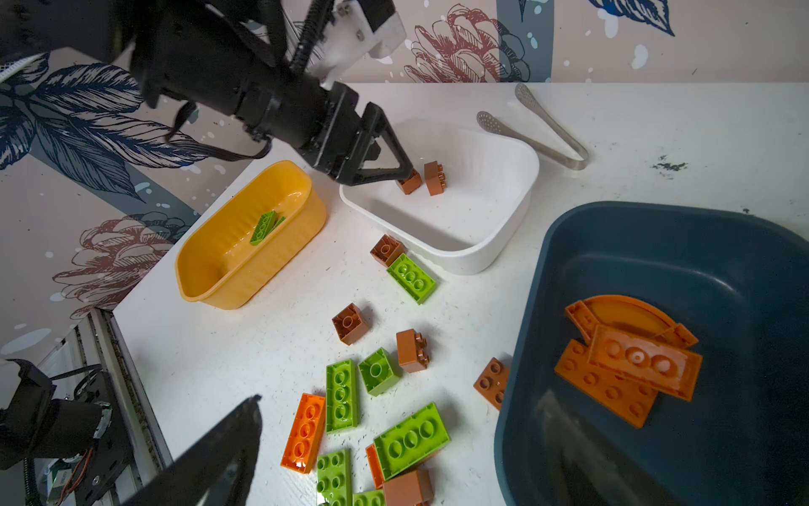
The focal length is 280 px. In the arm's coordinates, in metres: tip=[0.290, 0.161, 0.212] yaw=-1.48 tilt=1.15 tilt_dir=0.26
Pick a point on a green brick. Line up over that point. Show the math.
Green brick: pixel (417, 438)
Where the gripper would land: (483, 452)
Error right in the picture: about -0.051 m
Error up in the picture: about 0.010 m
Picture right, in the arm's axes = (cos(yaw), sin(yaw)) = (cos(-1.48), sin(-1.48)) = (0.091, -0.996)
Picture up, in the arm's axes = (-sin(yaw), cos(yaw)) = (0.996, 0.091)
Move = error right * picture right + error up * picture up = -0.051 * (0.091, -0.996) + 0.010 * (0.996, 0.091) = (0.005, 0.052) m
Target = tip + move = (0.290, 0.161) + (0.005, 0.052) = (0.295, 0.213) m
Length of the move = sqrt(0.005^2 + 0.052^2) = 0.052 m
Lined up to begin with (within 0.02 m)? 0.052 >= 0.02, so no
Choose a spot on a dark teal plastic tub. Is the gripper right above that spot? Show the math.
Dark teal plastic tub: pixel (714, 266)
Where the gripper would land: (483, 452)
Error right in the picture: about 0.215 m
Error up in the picture: about 0.114 m
Picture right, in the arm's axes = (cos(yaw), sin(yaw)) = (cos(-1.48), sin(-1.48)) = (0.091, -0.996)
Picture up, in the arm's axes = (-sin(yaw), cos(yaw)) = (0.996, 0.091)
Move = error right * picture right + error up * picture up = 0.215 * (0.091, -0.996) + 0.114 * (0.996, 0.091) = (0.133, -0.204) m
Target = tip + move = (0.290, 0.161) + (0.133, -0.204) = (0.423, -0.043) m
Length of the move = sqrt(0.133^2 + (-0.204)^2) = 0.244 m
Lined up (within 0.02 m)? 0.244 >= 0.02, so no
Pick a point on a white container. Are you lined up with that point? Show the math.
White container: pixel (456, 227)
Where the gripper would land: (483, 452)
Error right in the picture: about 0.007 m (measured in the arm's xy plane; from this camera angle, the point appears left of the landing spot)
Error up in the picture: about 0.229 m
Picture right, in the arm's axes = (cos(yaw), sin(yaw)) = (cos(-1.48), sin(-1.48)) = (0.091, -0.996)
Picture up, in the arm's axes = (-sin(yaw), cos(yaw)) = (0.996, 0.091)
Move = error right * picture right + error up * picture up = 0.007 * (0.091, -0.996) + 0.229 * (0.996, 0.091) = (0.229, 0.014) m
Target = tip + move = (0.290, 0.161) + (0.229, 0.014) = (0.519, 0.175) m
Length of the move = sqrt(0.229^2 + 0.014^2) = 0.229 m
Lined up (within 0.02 m)? 0.229 >= 0.02, so no
